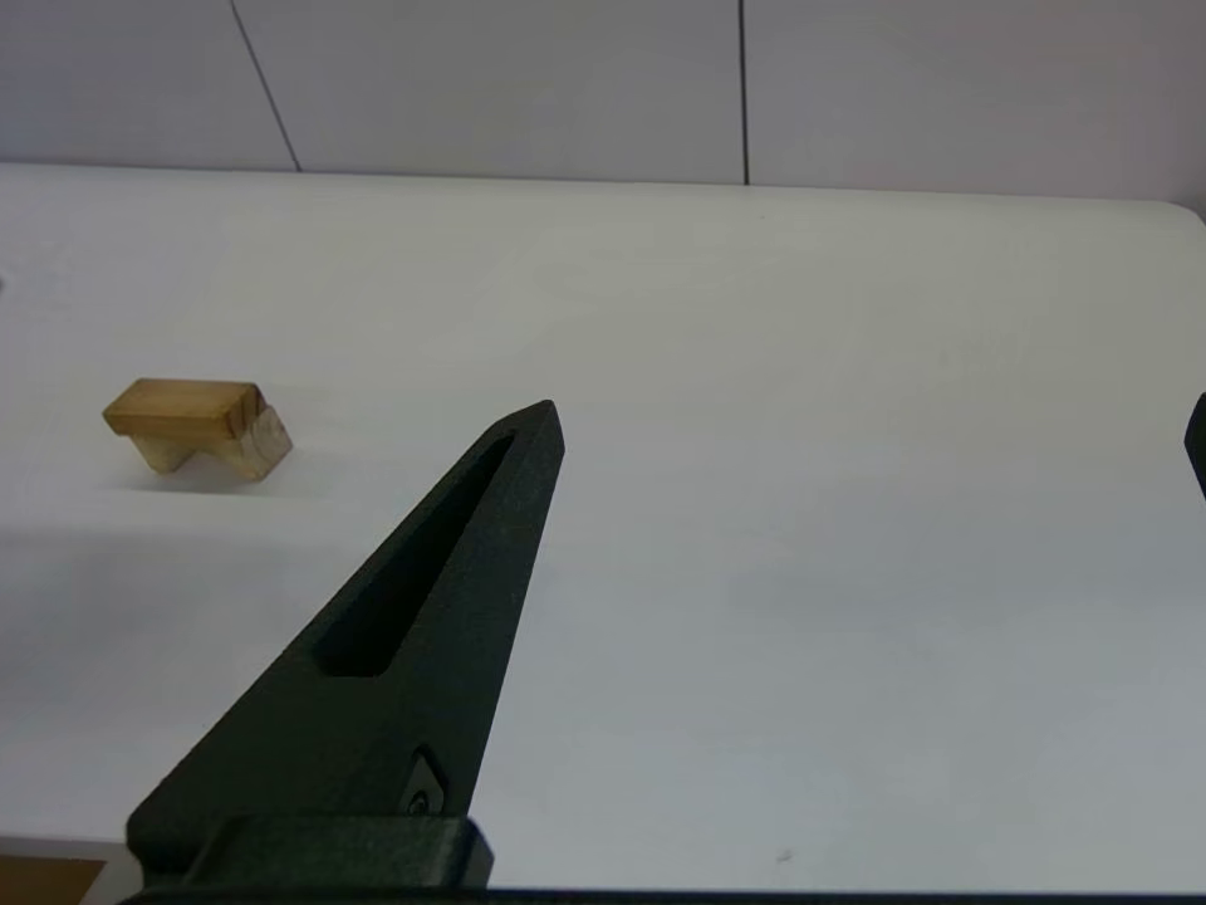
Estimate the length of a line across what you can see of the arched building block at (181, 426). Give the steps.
True size: about 8.4 cm
Edges: (106, 421), (288, 434)
Apparent size = sqrt((288 - 106)^2 + (434 - 421)^2) = 182 px
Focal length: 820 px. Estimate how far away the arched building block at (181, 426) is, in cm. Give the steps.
Distance from the camera = focal length * true size / apparent size = 820 * 8.4 / 182 = 37.8 cm
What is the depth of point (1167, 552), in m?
0.378
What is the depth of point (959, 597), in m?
0.357
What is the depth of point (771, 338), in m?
0.509
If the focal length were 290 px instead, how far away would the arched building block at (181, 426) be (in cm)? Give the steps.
Distance from the camera = focal length * true size / apparent size = 290 * 8.4 / 182 = 13.4 cm
